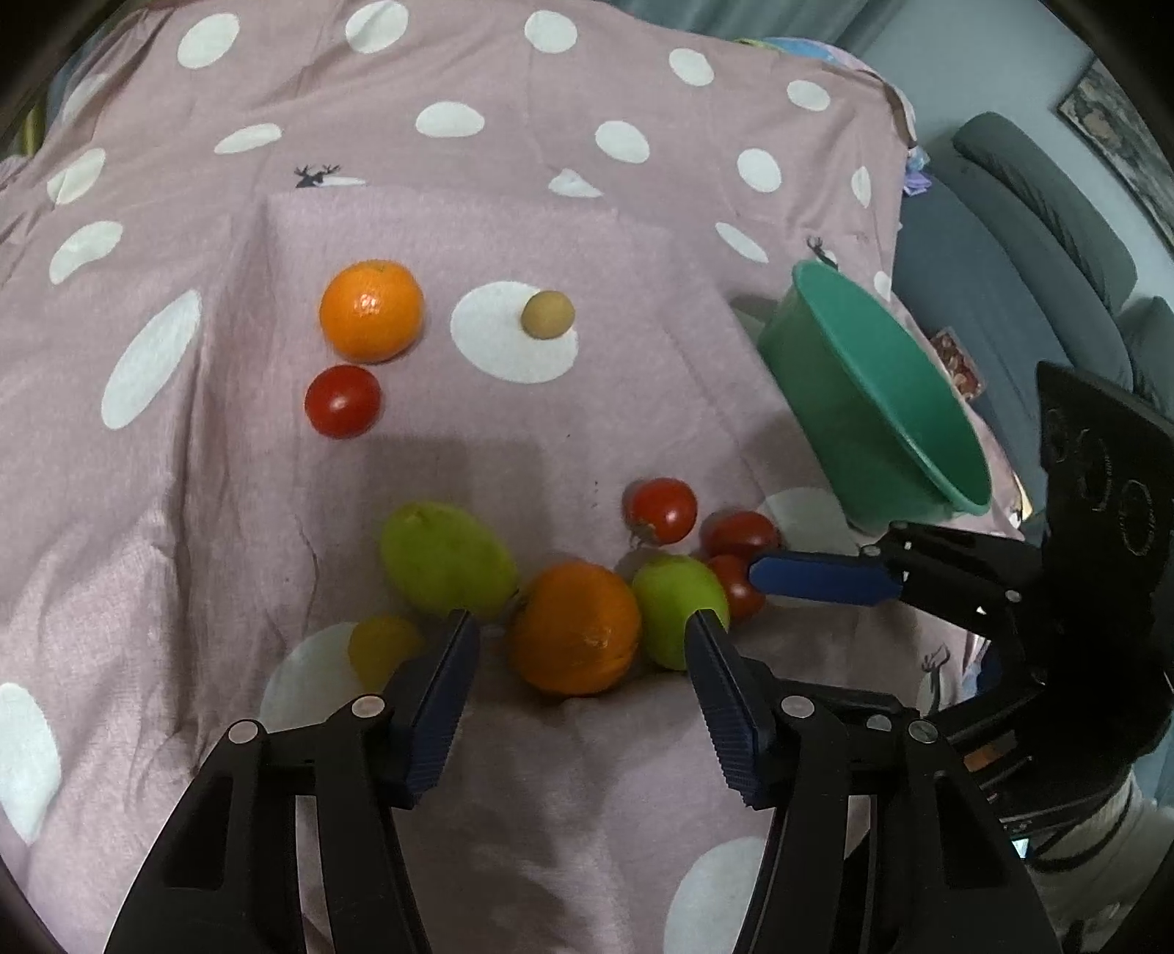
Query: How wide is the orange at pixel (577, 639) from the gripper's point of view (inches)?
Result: Approx. 1.5 inches
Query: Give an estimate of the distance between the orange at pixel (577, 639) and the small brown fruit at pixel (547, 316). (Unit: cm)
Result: Approx. 16.0 centimetres
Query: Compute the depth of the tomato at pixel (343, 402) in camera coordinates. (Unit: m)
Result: Approx. 0.147 metres
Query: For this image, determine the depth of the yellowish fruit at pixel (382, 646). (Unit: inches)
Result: Approx. 4.7 inches
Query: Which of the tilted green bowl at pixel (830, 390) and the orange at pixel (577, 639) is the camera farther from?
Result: The tilted green bowl
